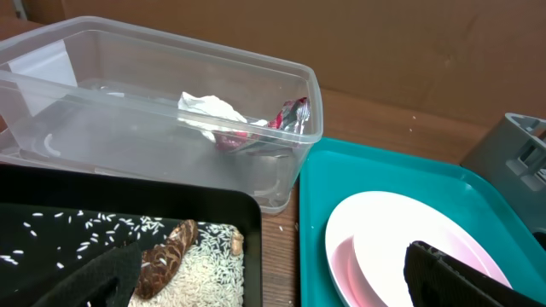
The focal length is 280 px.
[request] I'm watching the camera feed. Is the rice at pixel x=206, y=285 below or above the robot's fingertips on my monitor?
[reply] Below.
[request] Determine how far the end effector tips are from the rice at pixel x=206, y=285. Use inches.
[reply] ~6.3 in.
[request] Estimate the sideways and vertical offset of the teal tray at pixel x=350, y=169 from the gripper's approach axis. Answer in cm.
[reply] Right: 10.9 cm, down: 12.1 cm.
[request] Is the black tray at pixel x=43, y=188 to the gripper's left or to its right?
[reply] Left.
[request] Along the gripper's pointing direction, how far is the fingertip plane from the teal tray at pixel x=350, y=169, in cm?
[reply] ~27.5 cm.
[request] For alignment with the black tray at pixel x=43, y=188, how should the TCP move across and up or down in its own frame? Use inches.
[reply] Left: 7.9 in, down: 2.4 in.
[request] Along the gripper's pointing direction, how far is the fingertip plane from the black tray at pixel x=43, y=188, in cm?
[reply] ~13.1 cm.
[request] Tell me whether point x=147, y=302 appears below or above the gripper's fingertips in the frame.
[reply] Below.
